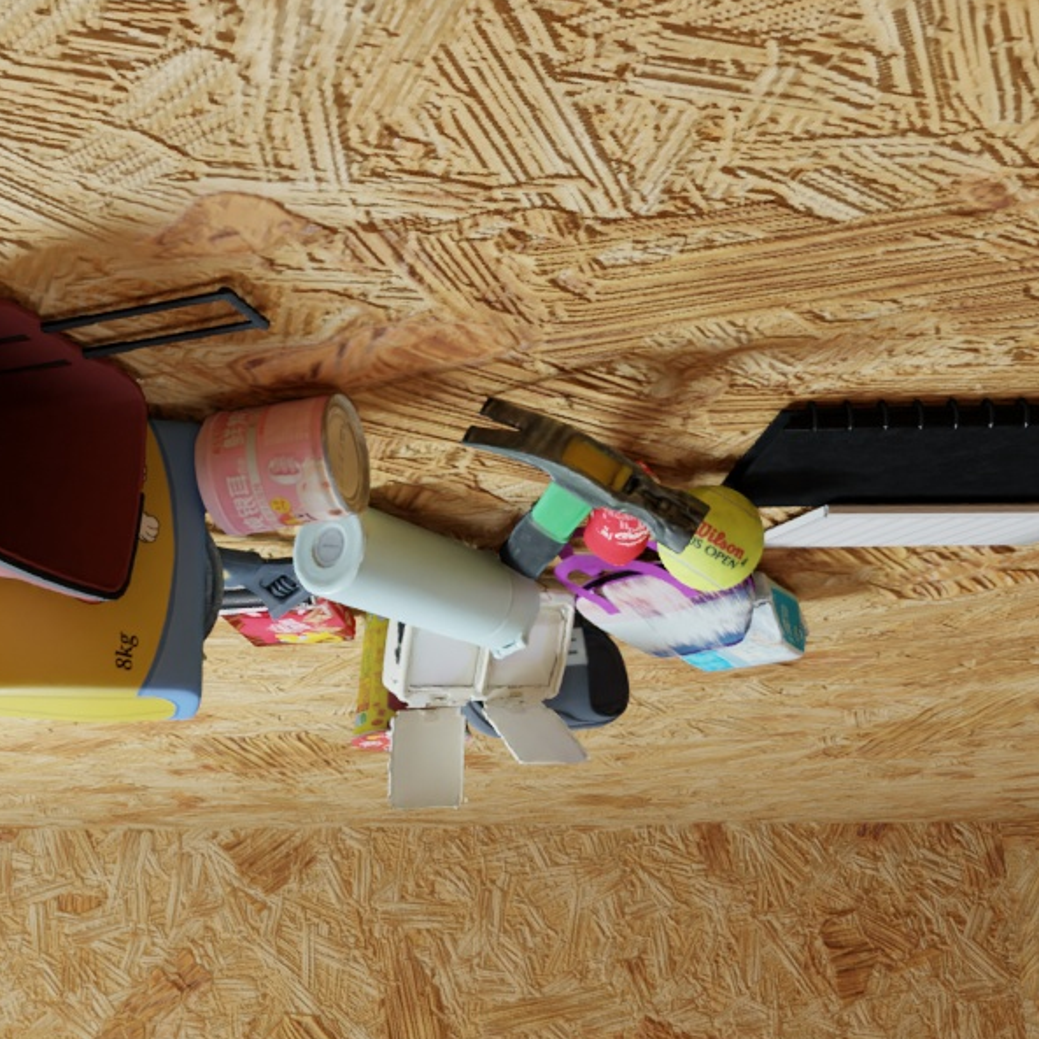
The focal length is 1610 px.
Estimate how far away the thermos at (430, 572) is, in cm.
109.5
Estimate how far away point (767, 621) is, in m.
1.26
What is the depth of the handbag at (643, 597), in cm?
116.9
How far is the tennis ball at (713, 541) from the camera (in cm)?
99.1
